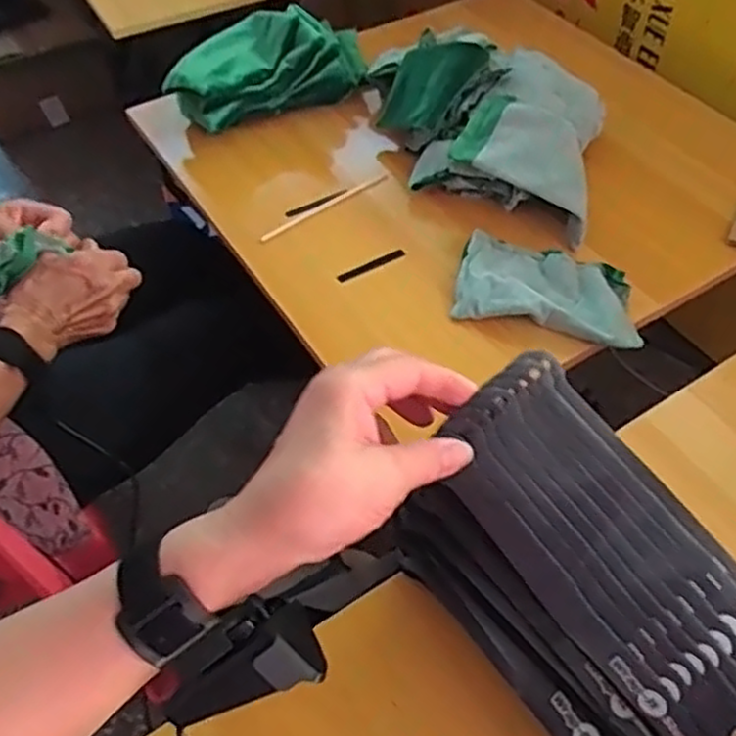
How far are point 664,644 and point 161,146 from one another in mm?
813

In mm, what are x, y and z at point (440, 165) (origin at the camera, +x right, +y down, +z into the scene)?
(79, -216, 800)

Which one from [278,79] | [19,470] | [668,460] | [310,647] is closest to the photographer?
[310,647]

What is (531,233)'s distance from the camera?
75.6 cm

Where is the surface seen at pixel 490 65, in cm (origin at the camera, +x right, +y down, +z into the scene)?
(13.4, -32.7, 80.7)

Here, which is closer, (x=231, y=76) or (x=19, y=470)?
(x=19, y=470)

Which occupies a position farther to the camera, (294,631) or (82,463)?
(82,463)

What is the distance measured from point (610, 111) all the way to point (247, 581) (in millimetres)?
750

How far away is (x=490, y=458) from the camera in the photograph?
373mm

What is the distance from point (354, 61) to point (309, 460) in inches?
28.91

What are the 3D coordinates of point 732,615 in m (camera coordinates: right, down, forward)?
(0.161, 0.109, 0.320)

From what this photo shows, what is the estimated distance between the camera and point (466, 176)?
0.767 metres

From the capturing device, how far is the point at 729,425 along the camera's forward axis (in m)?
0.560

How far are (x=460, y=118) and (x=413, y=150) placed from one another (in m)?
0.068

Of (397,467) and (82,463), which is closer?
(397,467)

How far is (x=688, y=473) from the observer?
53.9 cm

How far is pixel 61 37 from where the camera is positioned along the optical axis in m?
1.738

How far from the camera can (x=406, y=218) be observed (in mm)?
788

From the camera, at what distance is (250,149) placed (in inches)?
35.91

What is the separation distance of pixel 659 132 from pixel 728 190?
0.360ft

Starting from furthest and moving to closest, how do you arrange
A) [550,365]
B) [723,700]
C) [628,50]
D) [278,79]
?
1. [628,50]
2. [278,79]
3. [550,365]
4. [723,700]

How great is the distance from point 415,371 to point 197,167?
0.634 metres

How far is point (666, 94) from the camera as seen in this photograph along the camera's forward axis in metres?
0.903
